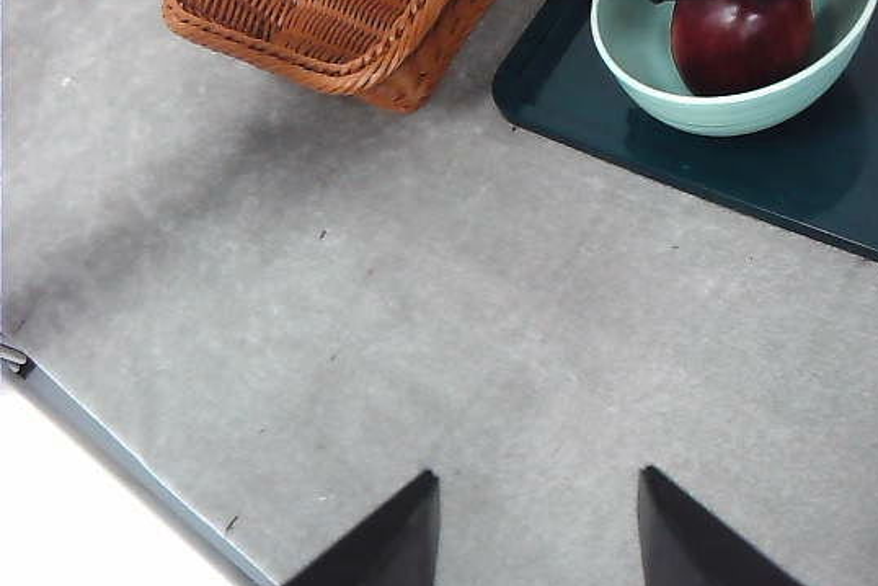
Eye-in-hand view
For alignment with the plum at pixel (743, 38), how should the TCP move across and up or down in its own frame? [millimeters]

It's 88 millimeters to the right and 69 millimeters up.

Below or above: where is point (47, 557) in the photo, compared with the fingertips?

Point (47, 557) appears below the fingertips in the photo.

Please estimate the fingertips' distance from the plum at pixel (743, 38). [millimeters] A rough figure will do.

Around 258 millimeters to the plum at pixel (743, 38).

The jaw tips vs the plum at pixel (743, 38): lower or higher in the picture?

In the picture, the jaw tips appear lower than the plum at pixel (743, 38).

